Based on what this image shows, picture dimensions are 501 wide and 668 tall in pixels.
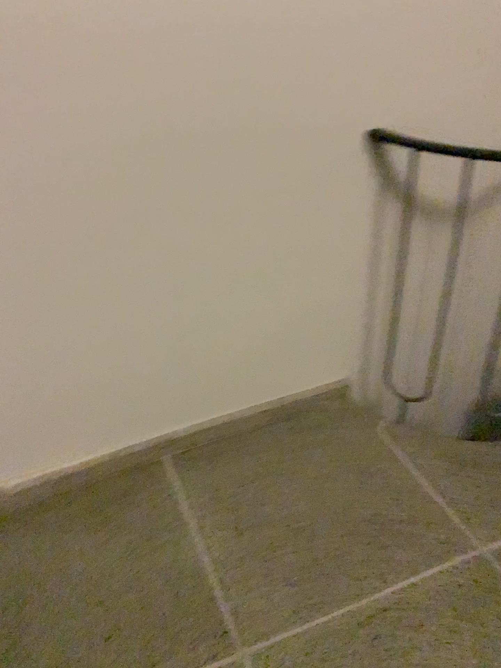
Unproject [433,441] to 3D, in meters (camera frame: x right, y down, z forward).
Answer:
(0.60, 0.37, 1.80)

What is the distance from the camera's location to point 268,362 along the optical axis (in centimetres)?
181

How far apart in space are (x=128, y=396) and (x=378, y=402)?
92 centimetres

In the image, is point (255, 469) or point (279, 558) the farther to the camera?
point (255, 469)

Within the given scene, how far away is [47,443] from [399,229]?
126 cm

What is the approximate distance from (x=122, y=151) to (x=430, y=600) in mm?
1307

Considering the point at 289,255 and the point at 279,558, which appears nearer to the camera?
the point at 279,558

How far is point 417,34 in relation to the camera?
4.71 feet

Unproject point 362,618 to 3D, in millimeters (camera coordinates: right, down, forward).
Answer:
(270, 695, 1322)

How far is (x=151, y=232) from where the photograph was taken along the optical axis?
4.68ft

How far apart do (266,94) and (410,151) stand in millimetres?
495

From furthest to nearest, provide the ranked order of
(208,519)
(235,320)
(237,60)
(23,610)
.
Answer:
(235,320) → (208,519) → (23,610) → (237,60)

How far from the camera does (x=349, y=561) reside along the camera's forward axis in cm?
144

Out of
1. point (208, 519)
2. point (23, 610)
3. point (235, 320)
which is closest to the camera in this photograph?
point (23, 610)

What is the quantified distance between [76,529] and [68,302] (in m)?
0.65

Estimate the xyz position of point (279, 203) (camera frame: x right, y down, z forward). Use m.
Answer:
(0.08, -0.34, 1.53)

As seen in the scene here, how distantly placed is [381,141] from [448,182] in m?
0.33

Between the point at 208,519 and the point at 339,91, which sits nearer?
the point at 339,91

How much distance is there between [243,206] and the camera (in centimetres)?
149

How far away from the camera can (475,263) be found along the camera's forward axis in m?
1.98

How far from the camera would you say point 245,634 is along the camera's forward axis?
1.30 m

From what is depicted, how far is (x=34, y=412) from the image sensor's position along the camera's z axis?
61.5 inches

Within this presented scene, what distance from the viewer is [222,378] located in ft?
5.81
